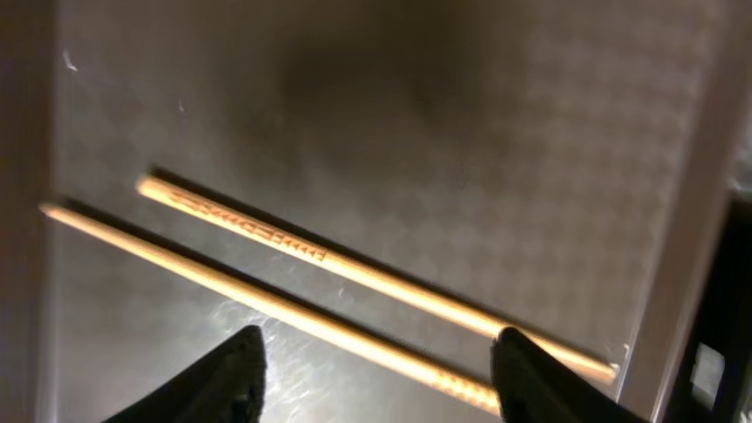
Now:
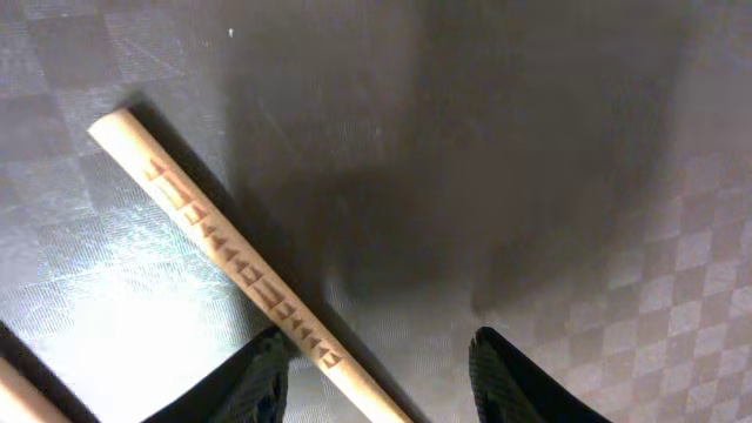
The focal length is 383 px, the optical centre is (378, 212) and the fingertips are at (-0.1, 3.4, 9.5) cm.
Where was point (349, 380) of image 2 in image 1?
[337, 263]
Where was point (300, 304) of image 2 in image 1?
[286, 233]
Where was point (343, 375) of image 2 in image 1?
[332, 262]
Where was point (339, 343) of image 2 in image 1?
[323, 247]
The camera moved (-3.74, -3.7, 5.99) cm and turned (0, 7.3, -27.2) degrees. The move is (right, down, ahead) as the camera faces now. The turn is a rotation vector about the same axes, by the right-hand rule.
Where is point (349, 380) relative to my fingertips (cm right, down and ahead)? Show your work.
In image 1: (337, 263)
Lens distortion: small
Corrected for the turn = (337, 263) rotated by (0, -7.3, 27.2) degrees = (269, 228)
Disparity in y = 228 − 380 = -152 px
Pixels from centre = 228 − 212 = 16 px
Depth = (focal length × move down − pixels from centre × move ahead) ÷ disparity = (383 × (-3.7) − 16 × 5.99) ÷ (-152) = (-1417.1 − 95.84) ÷ (-152) = -1512.94 ÷ (-152) = 10.0 cm
Right of the camera = (x − centre x) × depth ÷ focal length = (349 − 378) × 10.0 ÷ 383 = -0.8 cm
Down from the camera = (y − centre y) × depth ÷ focal length = (380 − 212) × 10.0 ÷ 383 = 4.4 cm
From the fingertips = (right, down, depth) − fingertips = (-0.8, 4.4, 10.0) − (-0.1, 3.4, 9.5) = (-0.7, 1.0, 0.5) cm
Between the fingers? maybe
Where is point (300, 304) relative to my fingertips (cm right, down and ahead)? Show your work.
In image 1: (286, 233)
Lens distortion: small
Corrected for the turn = (286, 233) rotated by (0, -7.3, 27.2) degrees = (235, 176)
Disparity in y = 176 − 304 = -128 px
Pixels from centre = 176 − 212 = -36 px
Depth = (focal length × move down − pixels from centre × move ahead) ÷ disparity = (383 × (-3.7) − (-36) × 5.99) ÷ (-128) = (-1417.1 − (-215.64)) ÷ (-128) = -1201.46 ÷ (-128) = 9.4 cm
Right of the camera = (x − centre x) × depth ÷ focal length = (300 − 378) × 9.4 ÷ 383 = -1.9 cm
Down from the camera = (y − centre y) × depth ÷ focal length = (304 − 212) × 9.4 ÷ 383 = 2.3 cm
From the fingertips = (right, down, depth) − fingertips = (-1.9, 2.3, 9.4) − (-0.1, 3.4, 9.5) = (-1.8, -1.1, -0.1) cm
Between the fingers? maybe
